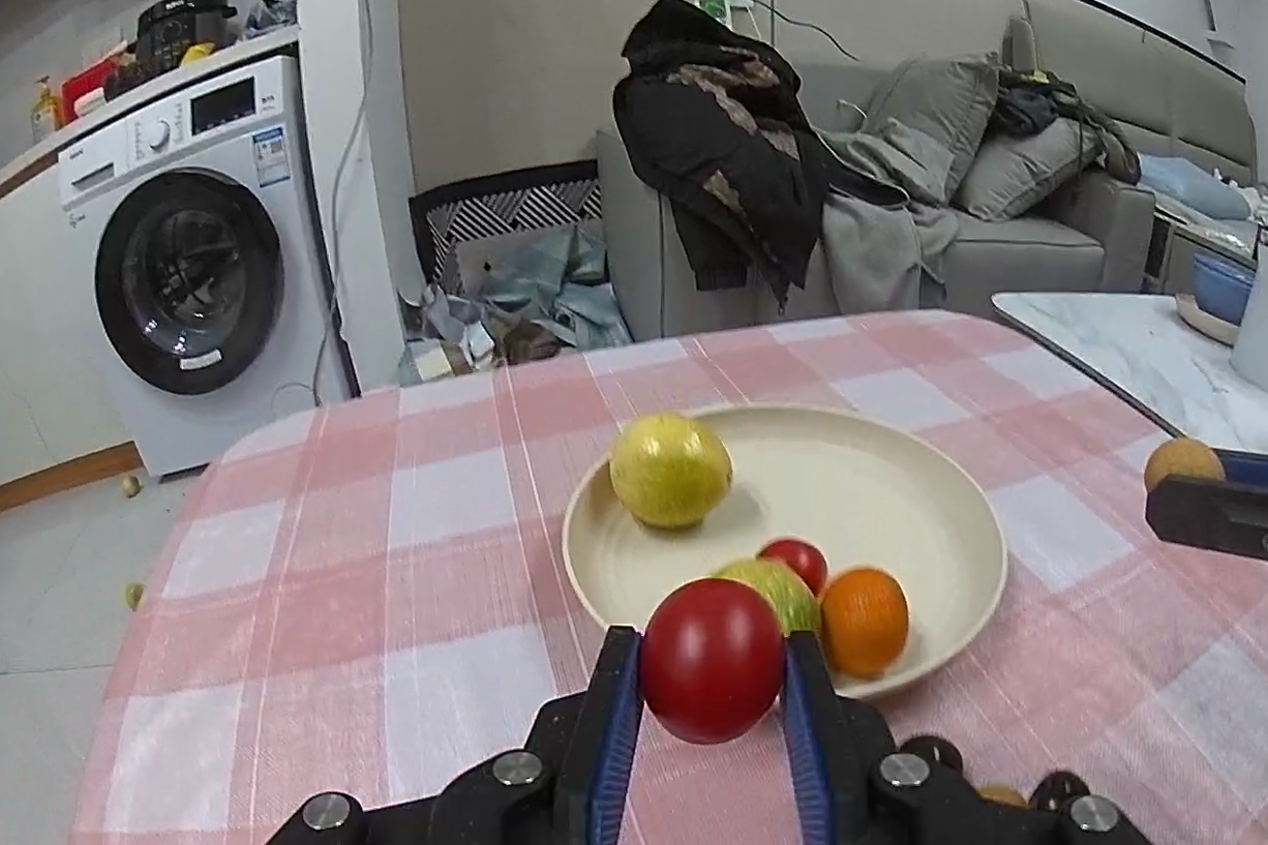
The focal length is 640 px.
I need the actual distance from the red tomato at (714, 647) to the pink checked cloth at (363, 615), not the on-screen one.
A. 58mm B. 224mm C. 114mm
B
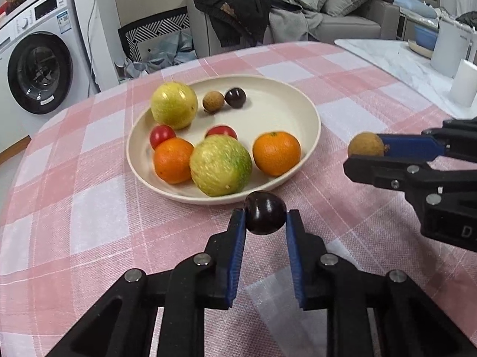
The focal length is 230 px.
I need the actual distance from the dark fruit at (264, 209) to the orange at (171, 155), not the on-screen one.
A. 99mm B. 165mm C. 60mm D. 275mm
A
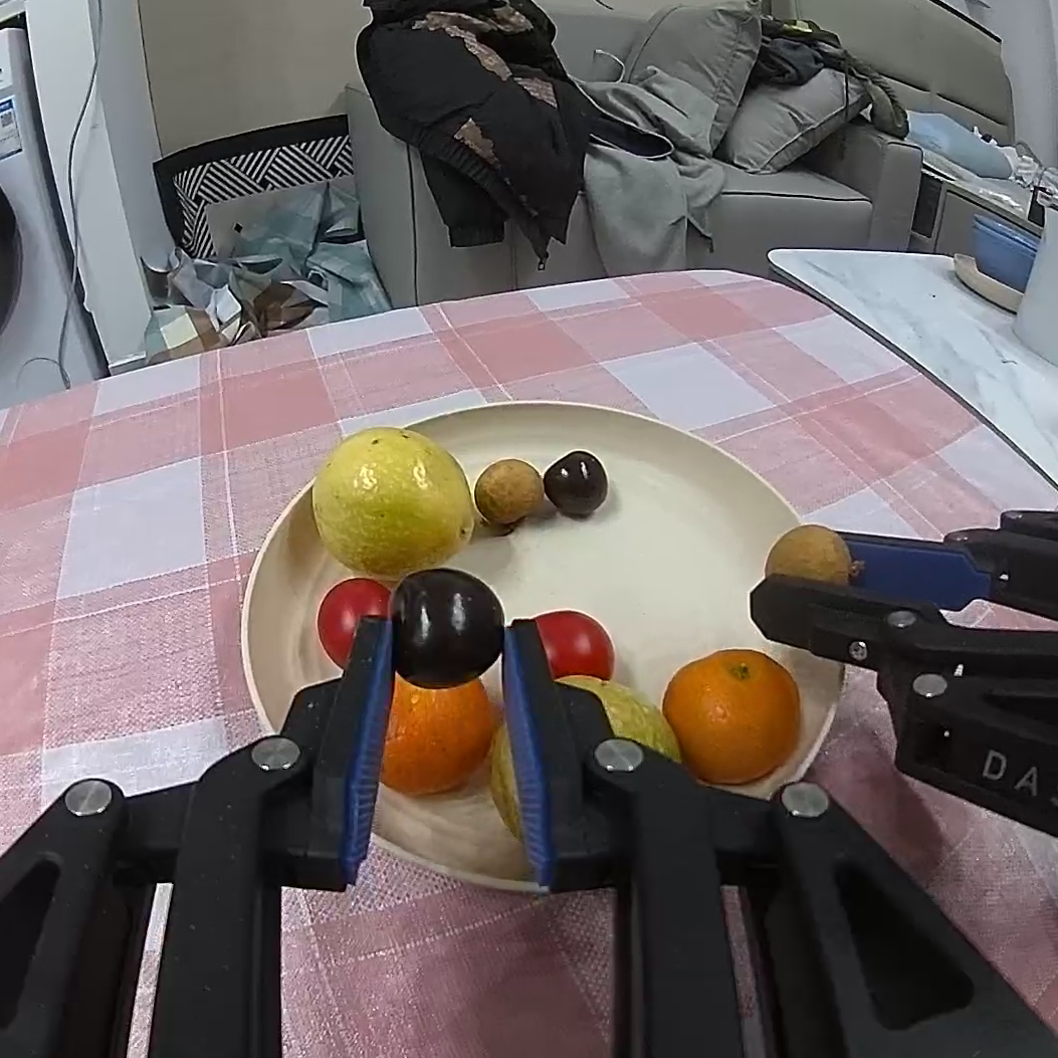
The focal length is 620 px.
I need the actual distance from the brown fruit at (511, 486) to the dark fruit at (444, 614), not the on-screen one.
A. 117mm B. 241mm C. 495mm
A
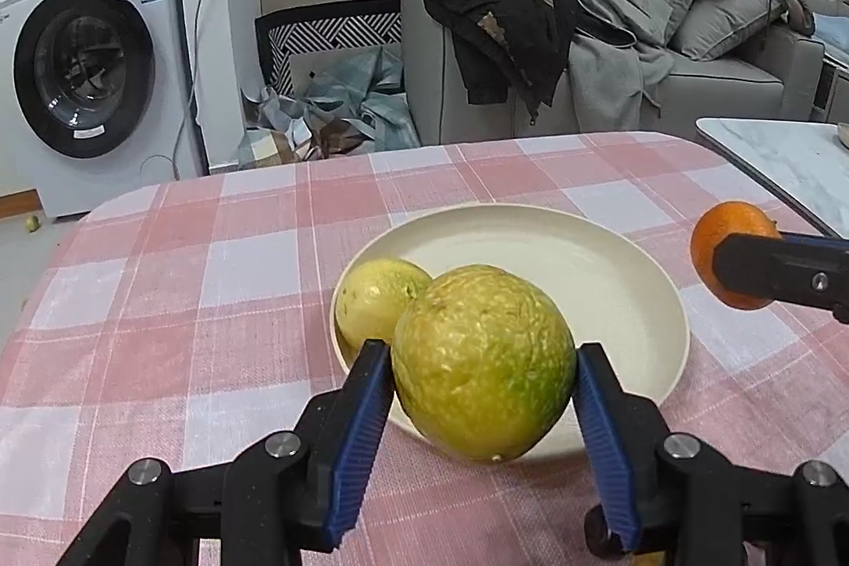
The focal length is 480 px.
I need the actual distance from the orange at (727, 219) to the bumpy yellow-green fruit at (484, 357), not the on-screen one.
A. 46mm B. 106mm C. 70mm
B
